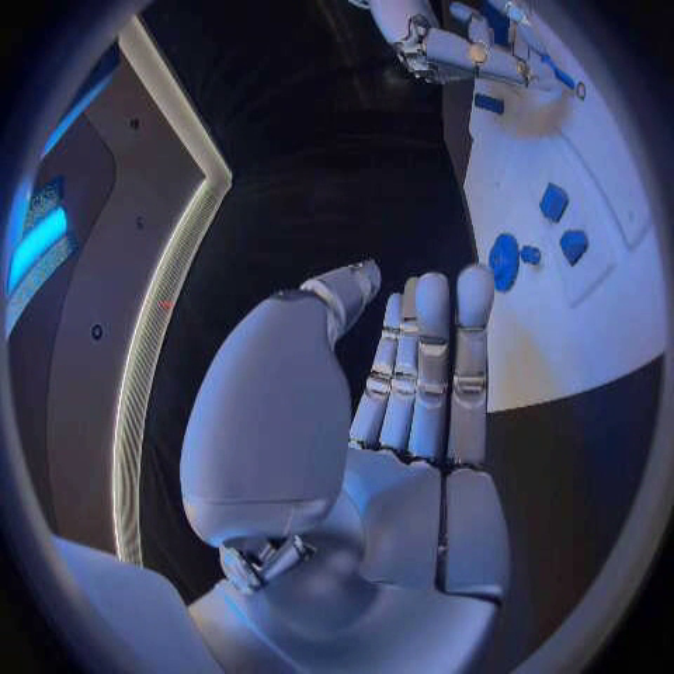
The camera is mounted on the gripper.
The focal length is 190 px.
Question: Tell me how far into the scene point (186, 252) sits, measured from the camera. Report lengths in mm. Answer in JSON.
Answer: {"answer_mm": 1015}

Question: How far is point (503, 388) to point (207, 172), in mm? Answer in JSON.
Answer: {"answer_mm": 1825}

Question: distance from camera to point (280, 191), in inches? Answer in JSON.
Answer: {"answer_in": 35.5}

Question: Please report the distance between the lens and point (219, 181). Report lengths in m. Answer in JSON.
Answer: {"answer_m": 1.120}

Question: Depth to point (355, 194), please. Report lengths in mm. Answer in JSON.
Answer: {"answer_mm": 725}

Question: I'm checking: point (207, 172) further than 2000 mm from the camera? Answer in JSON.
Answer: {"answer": false}

